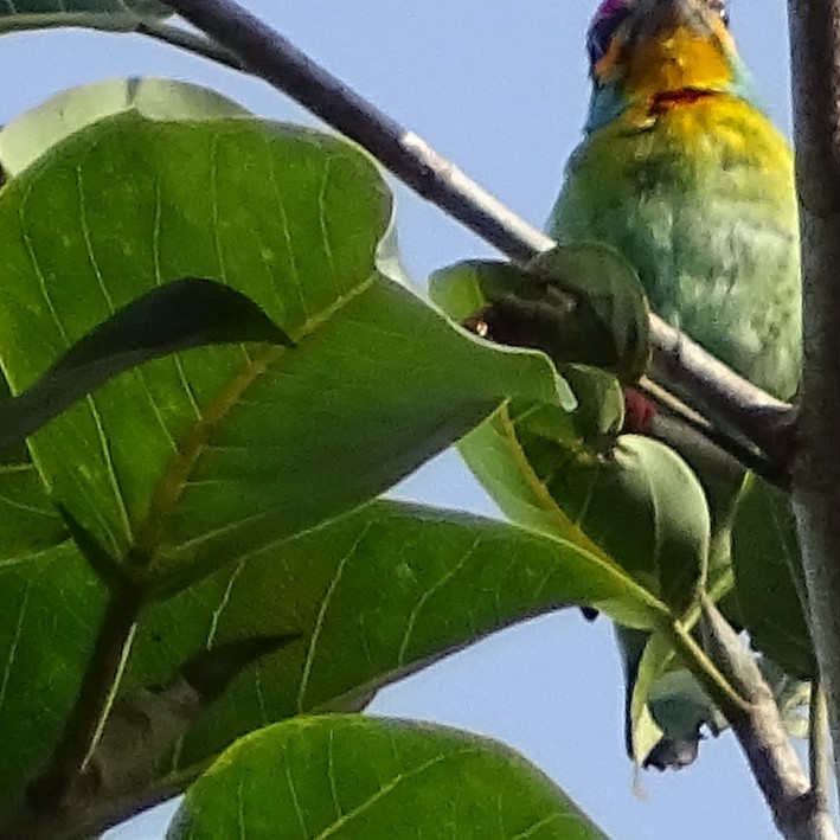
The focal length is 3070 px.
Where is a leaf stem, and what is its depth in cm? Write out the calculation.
Location: (90, 703)
Edge pixels: (47, 810), (136, 585)
Size in the image = √((136 - 47)² + (810 - 585)²) = 242 px
Physical size ≈ 4.3 cm
Depth = focal length · physical size / size in the image = 3070 · 4.3 / 242 = 54.5 cm
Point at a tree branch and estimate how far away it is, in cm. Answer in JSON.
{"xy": [357, 122], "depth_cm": 71.8}
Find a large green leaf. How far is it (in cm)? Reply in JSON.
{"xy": [228, 405], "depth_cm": 54.5}
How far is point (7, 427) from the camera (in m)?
0.506
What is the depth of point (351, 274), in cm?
53.1
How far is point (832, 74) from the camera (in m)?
0.631
